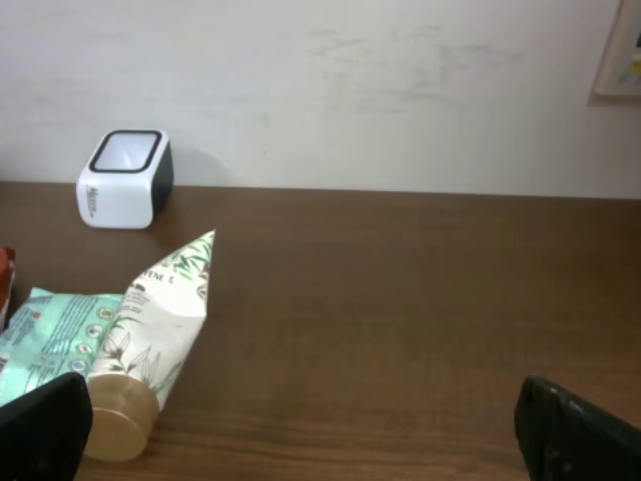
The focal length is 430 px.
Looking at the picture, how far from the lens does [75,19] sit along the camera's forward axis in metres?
0.528

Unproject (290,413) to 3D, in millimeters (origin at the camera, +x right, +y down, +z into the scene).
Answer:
(-21, 118, 294)

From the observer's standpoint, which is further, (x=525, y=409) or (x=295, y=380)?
(x=295, y=380)

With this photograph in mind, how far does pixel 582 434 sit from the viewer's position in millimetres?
76

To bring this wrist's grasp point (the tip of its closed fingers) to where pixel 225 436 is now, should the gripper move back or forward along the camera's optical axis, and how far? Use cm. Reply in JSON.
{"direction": "forward", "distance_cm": 18.2}

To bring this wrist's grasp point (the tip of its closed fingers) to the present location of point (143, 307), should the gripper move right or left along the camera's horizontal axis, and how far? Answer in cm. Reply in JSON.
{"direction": "left", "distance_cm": 13.0}

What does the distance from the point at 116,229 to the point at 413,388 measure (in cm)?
38.8

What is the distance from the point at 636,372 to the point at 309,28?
0.483 meters

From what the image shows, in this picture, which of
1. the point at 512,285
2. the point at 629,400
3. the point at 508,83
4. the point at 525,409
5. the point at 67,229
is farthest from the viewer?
the point at 508,83

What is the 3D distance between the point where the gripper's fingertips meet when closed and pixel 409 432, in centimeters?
22.0

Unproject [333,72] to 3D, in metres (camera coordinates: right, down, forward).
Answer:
(0.016, -0.215, 0.557)

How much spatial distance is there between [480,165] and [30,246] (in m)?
0.580

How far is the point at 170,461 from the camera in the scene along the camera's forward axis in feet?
0.850

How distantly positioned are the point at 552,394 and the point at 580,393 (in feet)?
0.940

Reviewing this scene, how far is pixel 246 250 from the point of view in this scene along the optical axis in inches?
18.82

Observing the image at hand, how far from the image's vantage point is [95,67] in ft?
1.823

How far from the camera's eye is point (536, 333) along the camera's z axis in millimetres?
375

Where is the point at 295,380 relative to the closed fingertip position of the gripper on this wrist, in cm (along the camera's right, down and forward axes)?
(-1.4, 6.8, 22.4)

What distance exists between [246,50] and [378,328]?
38.7cm

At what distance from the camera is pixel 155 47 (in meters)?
0.543

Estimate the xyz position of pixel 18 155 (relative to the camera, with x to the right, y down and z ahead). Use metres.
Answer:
(-0.448, -0.126, 0.616)

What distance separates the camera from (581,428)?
0.076 meters

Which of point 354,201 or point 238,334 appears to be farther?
point 354,201

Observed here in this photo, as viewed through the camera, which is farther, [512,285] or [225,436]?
[512,285]

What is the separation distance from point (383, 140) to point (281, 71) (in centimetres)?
16.6

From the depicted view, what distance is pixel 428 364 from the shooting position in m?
0.340

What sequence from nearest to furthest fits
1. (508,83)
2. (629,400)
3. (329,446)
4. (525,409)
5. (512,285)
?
(525,409) < (329,446) < (629,400) < (512,285) < (508,83)
